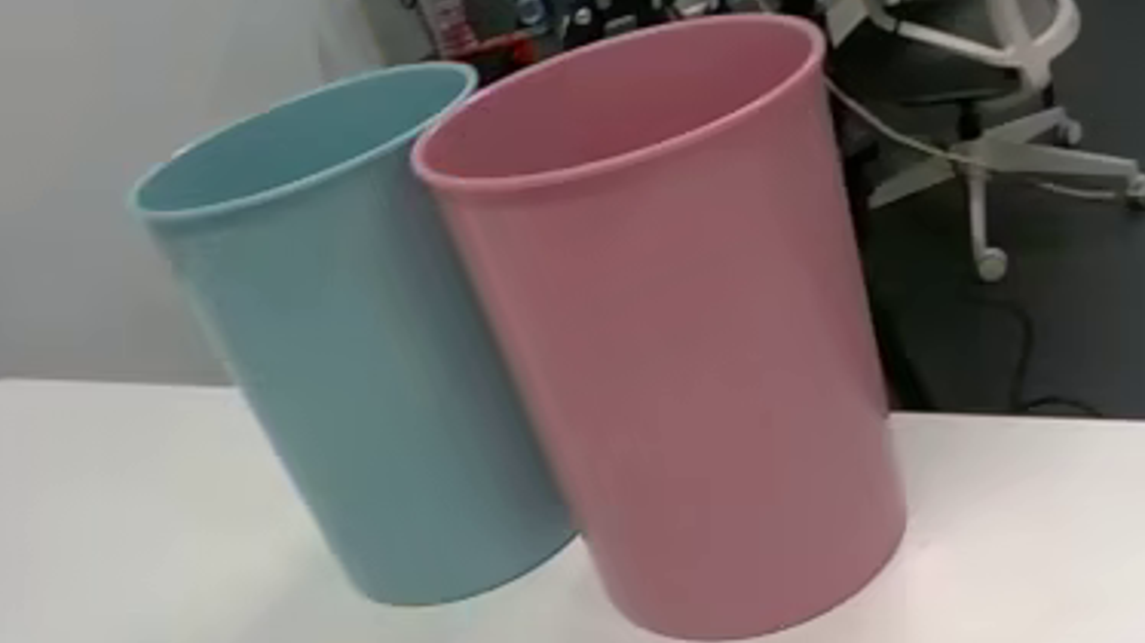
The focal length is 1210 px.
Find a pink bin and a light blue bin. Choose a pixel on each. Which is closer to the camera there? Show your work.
Pink bin: pixel (678, 274), depth: about 42.1 cm
Light blue bin: pixel (313, 255), depth: about 49.1 cm
Depths: 42.1 < 49.1
Closer: pink bin
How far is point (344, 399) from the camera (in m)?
0.528
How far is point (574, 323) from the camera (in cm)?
43.7
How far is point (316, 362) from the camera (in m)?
0.517
